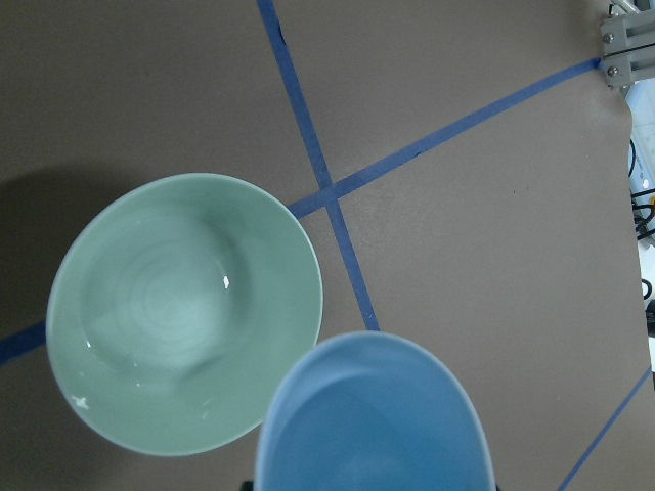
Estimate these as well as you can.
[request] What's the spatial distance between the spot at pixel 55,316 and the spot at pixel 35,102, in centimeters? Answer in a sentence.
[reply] The Euclidean distance from the spot at pixel 55,316 to the spot at pixel 35,102 measures 9.5 centimeters.
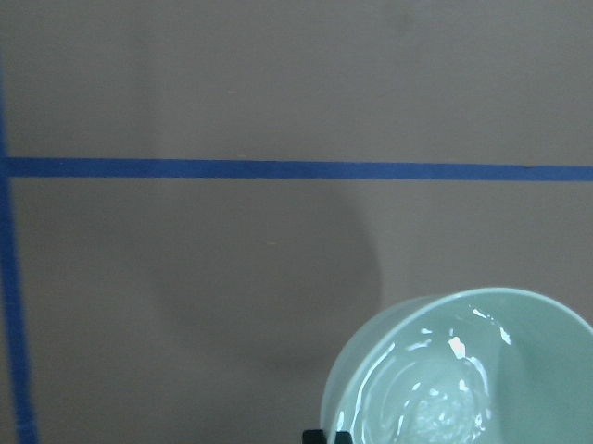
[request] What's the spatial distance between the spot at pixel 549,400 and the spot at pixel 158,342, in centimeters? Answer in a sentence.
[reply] The Euclidean distance from the spot at pixel 549,400 to the spot at pixel 158,342 measures 20.3 centimeters.
